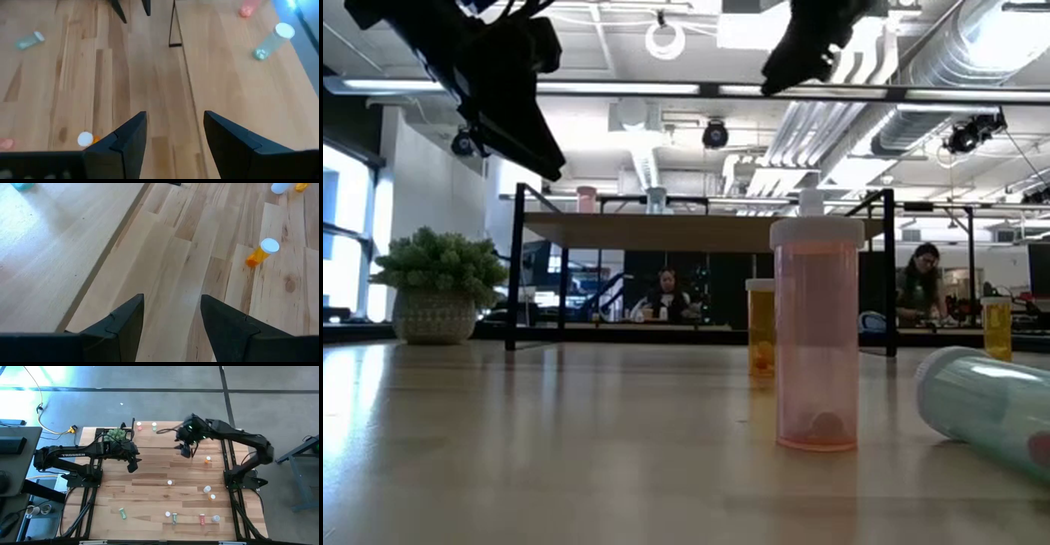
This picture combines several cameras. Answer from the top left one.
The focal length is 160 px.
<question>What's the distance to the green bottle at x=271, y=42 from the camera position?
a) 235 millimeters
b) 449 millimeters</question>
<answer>a</answer>
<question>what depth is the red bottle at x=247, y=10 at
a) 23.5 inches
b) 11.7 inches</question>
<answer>b</answer>
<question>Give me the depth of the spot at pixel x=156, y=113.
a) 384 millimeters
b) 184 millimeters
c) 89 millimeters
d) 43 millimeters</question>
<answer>a</answer>
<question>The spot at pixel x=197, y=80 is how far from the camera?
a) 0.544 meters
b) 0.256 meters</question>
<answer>b</answer>
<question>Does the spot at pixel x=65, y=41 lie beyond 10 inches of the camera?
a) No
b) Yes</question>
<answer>b</answer>
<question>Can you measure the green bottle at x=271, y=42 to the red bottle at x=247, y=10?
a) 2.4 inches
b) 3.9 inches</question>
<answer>b</answer>
